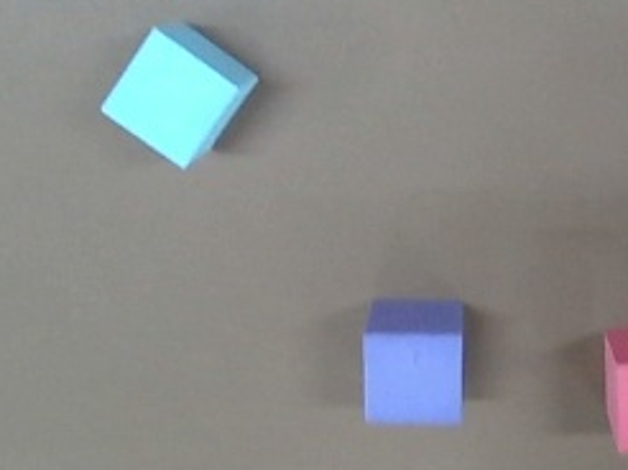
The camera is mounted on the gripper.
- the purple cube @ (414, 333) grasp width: 6 cm
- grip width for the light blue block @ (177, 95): 6 cm
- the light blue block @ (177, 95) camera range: 58 cm
